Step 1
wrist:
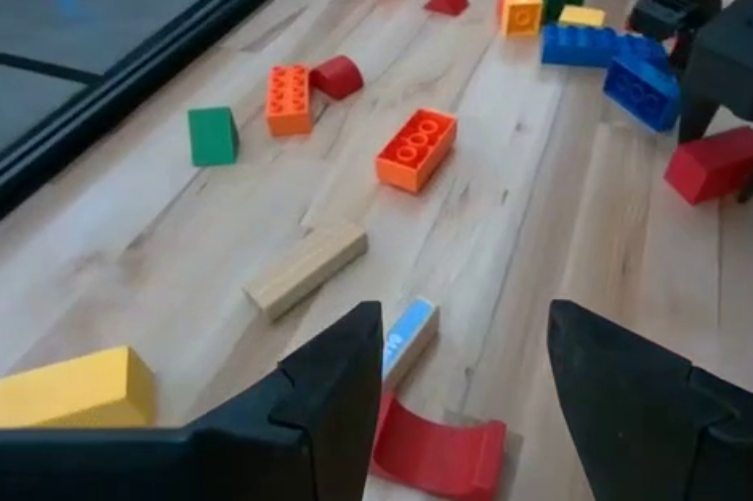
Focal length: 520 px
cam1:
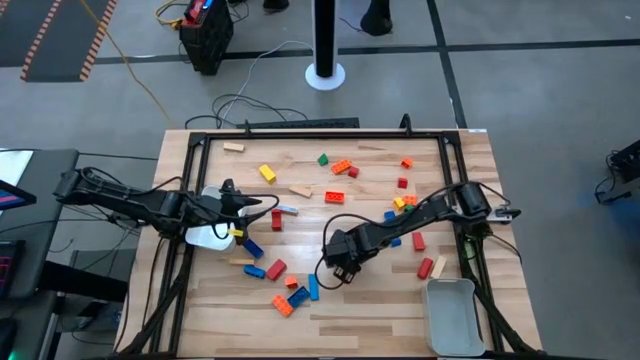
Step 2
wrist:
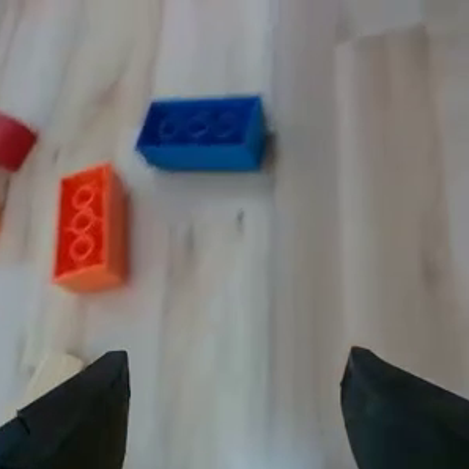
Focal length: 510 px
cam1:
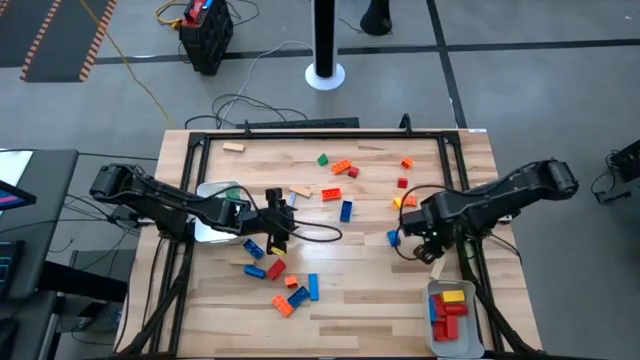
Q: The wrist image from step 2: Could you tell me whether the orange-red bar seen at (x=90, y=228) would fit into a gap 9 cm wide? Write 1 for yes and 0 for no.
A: 1
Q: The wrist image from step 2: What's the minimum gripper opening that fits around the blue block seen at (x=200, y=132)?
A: Approximately 3.8 cm.
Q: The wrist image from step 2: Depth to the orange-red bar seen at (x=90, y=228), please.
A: Approximately 26.3 cm.
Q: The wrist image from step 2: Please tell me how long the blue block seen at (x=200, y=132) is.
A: Approximately 6.8 cm.
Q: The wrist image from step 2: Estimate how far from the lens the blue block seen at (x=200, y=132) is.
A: Approximately 26.0 cm.
